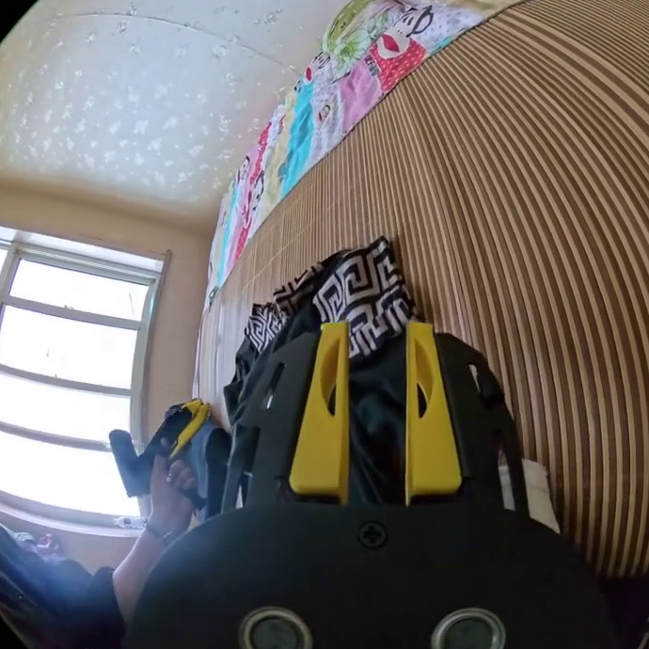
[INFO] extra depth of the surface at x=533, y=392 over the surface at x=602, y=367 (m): 0.029
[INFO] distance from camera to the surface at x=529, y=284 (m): 0.120
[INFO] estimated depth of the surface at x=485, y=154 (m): 0.152
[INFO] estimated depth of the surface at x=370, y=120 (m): 0.304
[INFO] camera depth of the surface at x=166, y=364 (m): 1.319
